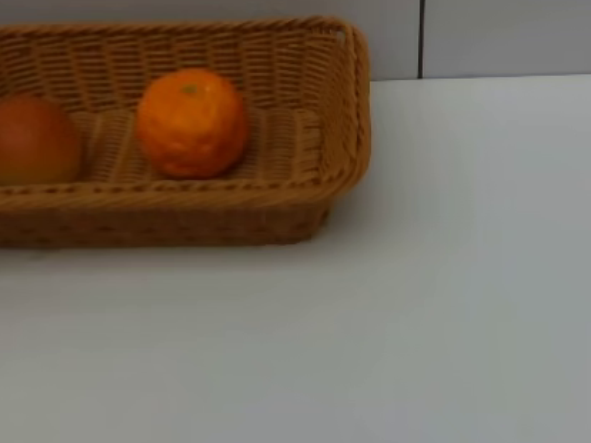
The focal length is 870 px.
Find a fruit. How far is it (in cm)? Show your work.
Pixel: (193, 119)
Edges: (136, 123), (247, 123)
Span in the image = 247 - 136 = 111 px
Physical span ~ 7.1 cm
Depth = focal length * physical span / span in the image = 870 * 7.1 / 111 = 55.6 cm
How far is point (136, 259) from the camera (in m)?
0.546
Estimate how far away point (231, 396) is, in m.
0.469
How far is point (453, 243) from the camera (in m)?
0.545
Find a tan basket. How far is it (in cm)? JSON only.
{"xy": [300, 70], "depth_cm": 62.8}
